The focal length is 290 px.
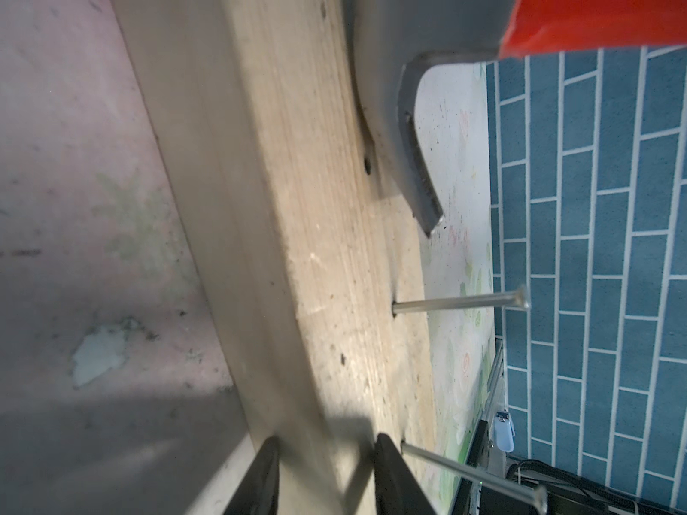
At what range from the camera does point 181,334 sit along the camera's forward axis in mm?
81

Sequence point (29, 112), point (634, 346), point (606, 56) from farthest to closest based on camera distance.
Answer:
point (634, 346) > point (606, 56) > point (29, 112)

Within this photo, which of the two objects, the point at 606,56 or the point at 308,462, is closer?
the point at 308,462

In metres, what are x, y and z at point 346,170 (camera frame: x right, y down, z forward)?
(0.000, -0.022, 0.082)

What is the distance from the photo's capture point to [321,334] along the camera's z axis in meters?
0.071

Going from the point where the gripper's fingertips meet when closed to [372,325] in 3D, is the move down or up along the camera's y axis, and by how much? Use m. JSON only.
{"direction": "up", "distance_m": 0.035}

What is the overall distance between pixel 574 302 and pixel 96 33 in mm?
657

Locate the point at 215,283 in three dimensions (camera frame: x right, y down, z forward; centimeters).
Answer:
(-3.7, 0.7, 8.0)

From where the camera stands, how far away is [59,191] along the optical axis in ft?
0.200

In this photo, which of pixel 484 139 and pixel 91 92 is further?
pixel 484 139

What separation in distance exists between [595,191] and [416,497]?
1.856 feet

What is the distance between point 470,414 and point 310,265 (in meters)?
0.420

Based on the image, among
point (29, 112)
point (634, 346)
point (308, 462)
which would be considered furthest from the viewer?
point (634, 346)

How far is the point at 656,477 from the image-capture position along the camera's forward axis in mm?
520

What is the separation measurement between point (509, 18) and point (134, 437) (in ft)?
0.430

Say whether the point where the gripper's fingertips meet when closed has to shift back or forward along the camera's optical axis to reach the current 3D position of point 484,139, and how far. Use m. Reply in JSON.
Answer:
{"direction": "forward", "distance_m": 0.357}

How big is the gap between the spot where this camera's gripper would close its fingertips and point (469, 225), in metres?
0.343

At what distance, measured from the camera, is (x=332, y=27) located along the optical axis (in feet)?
0.252

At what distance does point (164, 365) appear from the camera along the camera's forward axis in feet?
0.251

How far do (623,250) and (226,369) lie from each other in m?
0.602

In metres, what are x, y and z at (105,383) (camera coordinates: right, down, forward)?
(-0.059, 0.029, 0.066)

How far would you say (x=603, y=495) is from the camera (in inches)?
22.11

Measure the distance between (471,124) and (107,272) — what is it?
0.408 metres

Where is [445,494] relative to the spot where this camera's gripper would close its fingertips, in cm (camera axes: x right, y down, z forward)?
(11.2, 17.6, 20.3)

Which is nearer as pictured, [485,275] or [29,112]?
[29,112]

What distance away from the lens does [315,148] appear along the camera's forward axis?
2.82 inches

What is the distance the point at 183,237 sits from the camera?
8.2 cm
